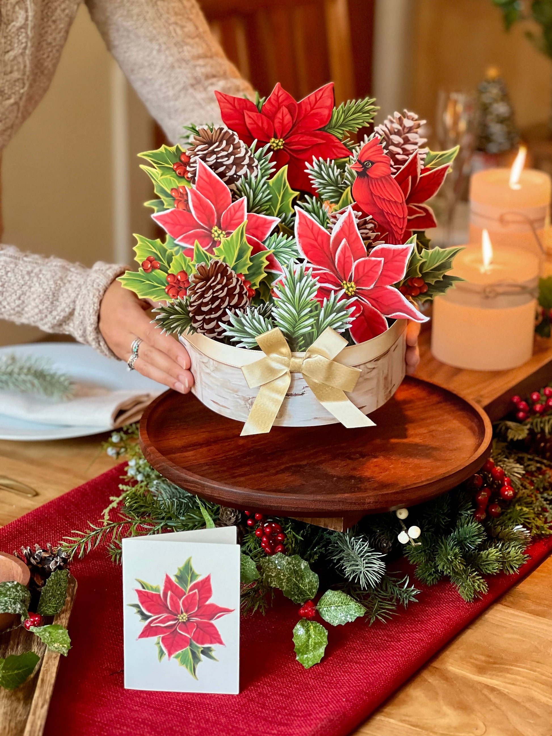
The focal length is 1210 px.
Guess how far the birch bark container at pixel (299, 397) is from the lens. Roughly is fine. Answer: 98cm
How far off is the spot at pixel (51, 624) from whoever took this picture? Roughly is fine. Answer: 95cm
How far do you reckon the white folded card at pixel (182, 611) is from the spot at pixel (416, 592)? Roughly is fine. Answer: 21cm
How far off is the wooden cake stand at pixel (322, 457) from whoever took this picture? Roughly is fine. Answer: 102cm
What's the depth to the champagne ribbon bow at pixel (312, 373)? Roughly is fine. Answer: 97cm
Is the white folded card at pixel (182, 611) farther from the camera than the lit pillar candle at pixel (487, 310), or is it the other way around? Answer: the lit pillar candle
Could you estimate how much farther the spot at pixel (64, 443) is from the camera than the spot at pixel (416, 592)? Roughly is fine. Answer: 27cm
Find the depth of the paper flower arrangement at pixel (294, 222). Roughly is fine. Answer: 103cm
